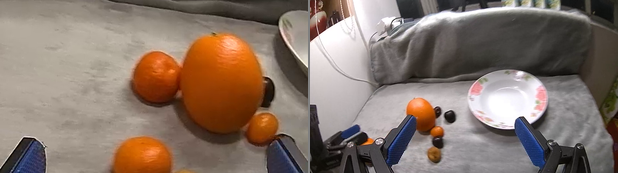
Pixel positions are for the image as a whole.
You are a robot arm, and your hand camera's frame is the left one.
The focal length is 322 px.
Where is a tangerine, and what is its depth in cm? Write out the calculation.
Location: (156, 76)
Edge pixels: (153, 104), (157, 51)
Span in pixels = sqrt((157 - 153)^2 + (104 - 51)^2) = 53 px
Physical span: about 4.2 cm
Distance from the camera = focal length * physical span / span in pixels = 322 * 4.2 / 53 = 25.5 cm
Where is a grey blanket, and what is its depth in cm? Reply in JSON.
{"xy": [6, 83], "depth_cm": 23.0}
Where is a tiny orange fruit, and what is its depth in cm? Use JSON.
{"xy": [261, 126], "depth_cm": 24.1}
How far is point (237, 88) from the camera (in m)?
0.216
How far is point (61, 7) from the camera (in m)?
0.325
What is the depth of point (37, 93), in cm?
23.3
